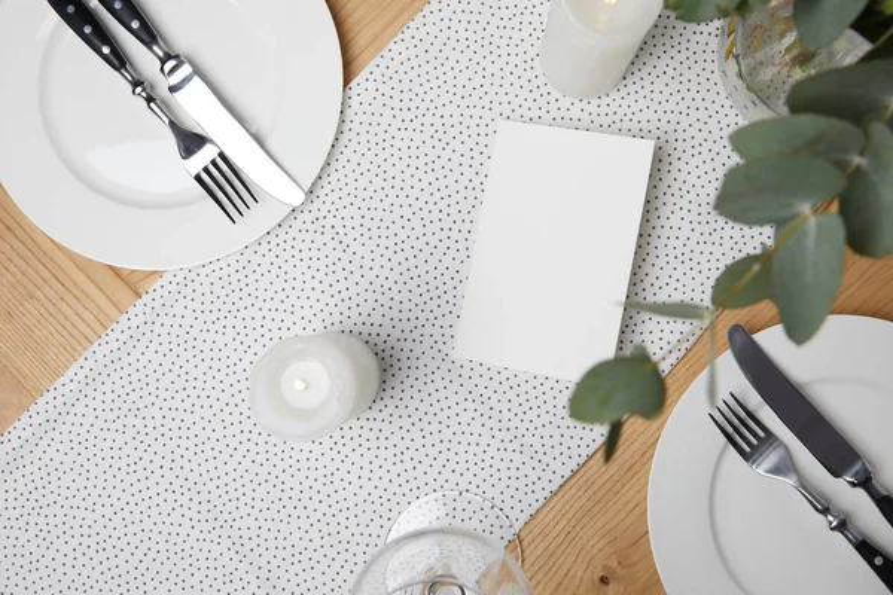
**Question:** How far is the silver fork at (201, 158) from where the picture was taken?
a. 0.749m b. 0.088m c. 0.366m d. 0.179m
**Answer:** a

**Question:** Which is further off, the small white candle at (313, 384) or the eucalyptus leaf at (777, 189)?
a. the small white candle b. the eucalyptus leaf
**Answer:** a

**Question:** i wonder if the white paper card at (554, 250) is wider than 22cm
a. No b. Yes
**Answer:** a

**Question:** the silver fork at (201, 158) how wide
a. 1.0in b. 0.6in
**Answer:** a

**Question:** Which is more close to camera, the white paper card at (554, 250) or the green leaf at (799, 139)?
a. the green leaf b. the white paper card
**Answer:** a

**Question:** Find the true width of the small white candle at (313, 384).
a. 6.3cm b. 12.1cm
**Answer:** a

